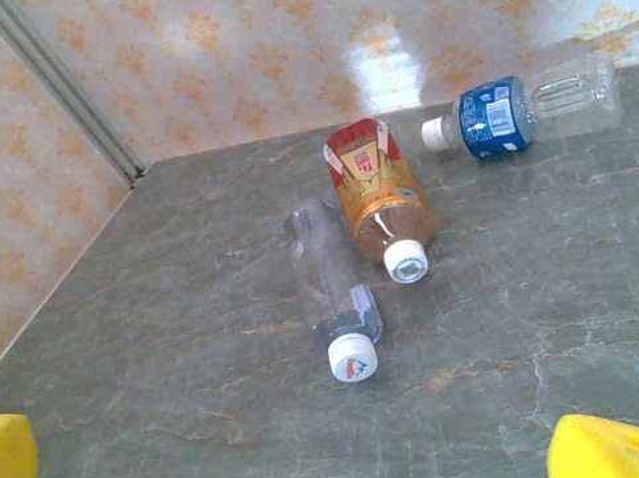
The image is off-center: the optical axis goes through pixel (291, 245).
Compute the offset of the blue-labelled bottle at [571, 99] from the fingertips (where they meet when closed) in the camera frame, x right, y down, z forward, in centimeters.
(21.9, -15.0, 30.7)
